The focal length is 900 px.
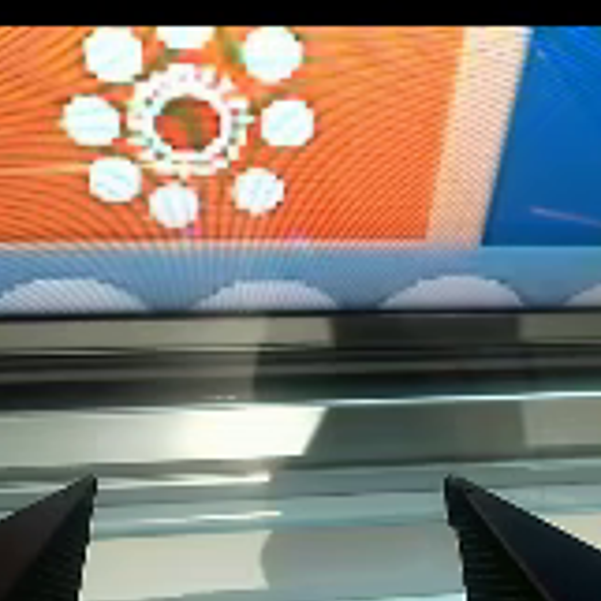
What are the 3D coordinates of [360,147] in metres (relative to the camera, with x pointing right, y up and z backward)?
(0.015, 0.039, -0.231)

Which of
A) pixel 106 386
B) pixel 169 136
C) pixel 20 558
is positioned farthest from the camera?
pixel 106 386

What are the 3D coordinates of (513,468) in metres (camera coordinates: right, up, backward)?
(0.072, -0.057, -0.307)

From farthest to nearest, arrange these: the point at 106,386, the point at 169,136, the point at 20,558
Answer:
the point at 106,386 > the point at 169,136 > the point at 20,558

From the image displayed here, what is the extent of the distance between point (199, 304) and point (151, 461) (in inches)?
2.46

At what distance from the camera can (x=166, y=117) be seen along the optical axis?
0.219 m

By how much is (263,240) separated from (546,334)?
94 millimetres

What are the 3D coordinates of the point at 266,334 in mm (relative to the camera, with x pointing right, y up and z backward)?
(-10, -10, -263)

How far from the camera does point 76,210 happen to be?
0.760 ft

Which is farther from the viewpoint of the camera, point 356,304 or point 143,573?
point 143,573

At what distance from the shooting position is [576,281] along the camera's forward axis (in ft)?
0.871

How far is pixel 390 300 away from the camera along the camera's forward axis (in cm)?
26.3

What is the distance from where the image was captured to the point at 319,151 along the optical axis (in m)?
0.230

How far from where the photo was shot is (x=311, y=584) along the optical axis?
32.9cm

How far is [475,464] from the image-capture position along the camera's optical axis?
0.304 m

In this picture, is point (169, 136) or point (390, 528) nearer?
point (169, 136)

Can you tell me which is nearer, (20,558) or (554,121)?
(20,558)

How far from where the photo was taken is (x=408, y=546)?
0.321 metres

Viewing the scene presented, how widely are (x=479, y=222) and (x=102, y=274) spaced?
0.342 ft

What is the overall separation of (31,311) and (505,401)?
5.89 inches

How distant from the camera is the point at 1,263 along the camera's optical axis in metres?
0.239

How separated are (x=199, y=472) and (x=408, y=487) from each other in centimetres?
7.2
